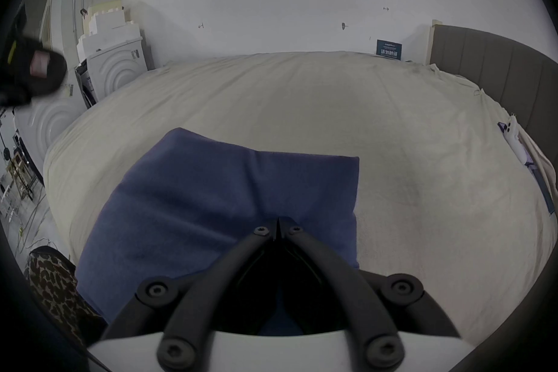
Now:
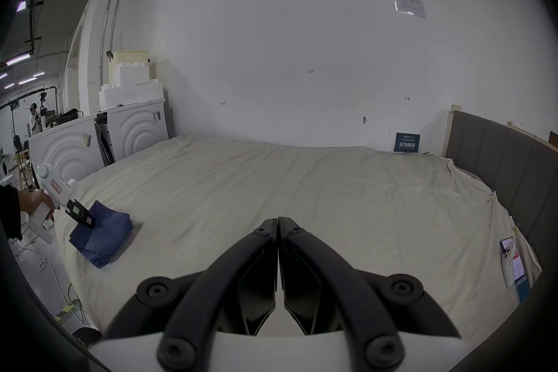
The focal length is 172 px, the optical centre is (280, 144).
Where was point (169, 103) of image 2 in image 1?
[146, 41]
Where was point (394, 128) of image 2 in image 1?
[374, 35]
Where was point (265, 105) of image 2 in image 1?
[242, 19]
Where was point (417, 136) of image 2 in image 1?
[399, 45]
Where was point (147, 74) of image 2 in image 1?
[122, 18]
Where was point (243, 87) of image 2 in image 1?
[219, 6]
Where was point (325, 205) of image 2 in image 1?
[304, 70]
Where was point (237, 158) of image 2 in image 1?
[217, 62]
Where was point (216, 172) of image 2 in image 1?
[195, 70]
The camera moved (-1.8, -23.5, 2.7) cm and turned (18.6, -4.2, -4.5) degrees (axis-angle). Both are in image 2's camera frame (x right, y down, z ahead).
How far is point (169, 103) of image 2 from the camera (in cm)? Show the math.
Match in image 1: (146, 41)
Lens distortion: too large to triangulate
Depth ≈ 141.3 cm
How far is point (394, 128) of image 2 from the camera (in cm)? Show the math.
Match in image 1: (374, 35)
Lens distortion: too large to triangulate
Depth ≈ 91.4 cm
